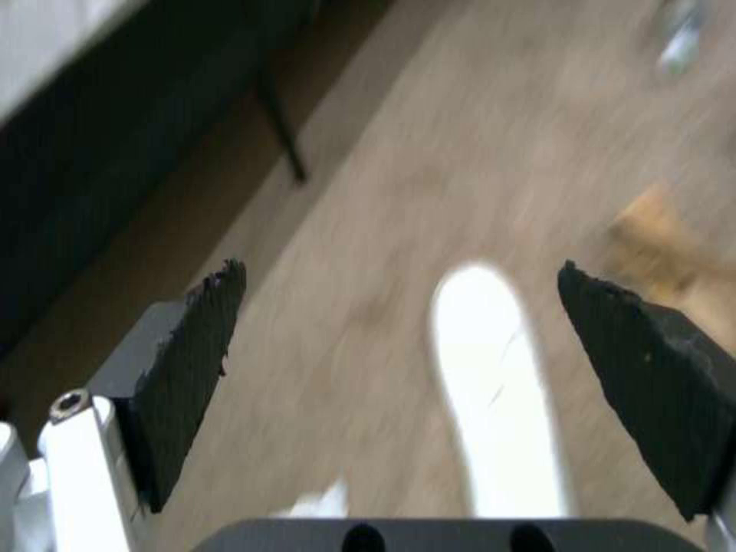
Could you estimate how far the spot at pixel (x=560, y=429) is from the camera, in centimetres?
37.7 centimetres
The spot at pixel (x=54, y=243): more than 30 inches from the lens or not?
no
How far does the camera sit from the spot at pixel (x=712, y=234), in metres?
0.429 metres
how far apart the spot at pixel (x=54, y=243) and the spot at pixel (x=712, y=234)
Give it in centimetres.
75.2 centimetres
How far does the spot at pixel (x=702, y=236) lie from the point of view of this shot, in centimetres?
43.2 centimetres
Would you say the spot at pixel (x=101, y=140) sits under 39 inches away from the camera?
yes
